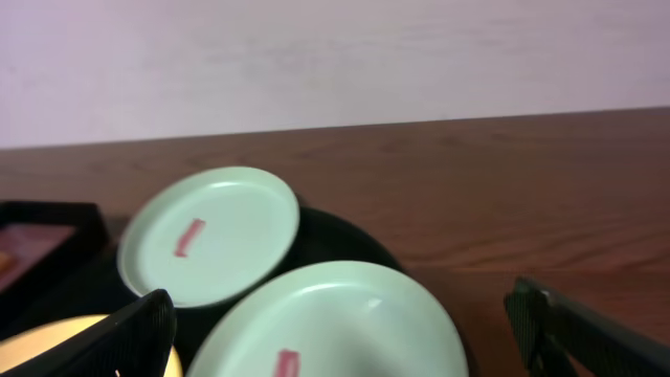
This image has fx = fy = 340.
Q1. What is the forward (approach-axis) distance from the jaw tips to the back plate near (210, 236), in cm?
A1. About 23.9 centimeters

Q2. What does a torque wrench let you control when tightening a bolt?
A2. It lets you control how much twisting force is applied to the bolt.

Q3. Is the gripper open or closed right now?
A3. The gripper is open, with its two dark fingers wide apart.

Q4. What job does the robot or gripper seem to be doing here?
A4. Handling or sorting dishes

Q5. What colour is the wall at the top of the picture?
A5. The wall is a pale, whitish colour.

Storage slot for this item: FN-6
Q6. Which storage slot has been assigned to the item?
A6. The item has been assigned to storage slot FN-6.

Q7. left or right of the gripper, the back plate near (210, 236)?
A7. Left

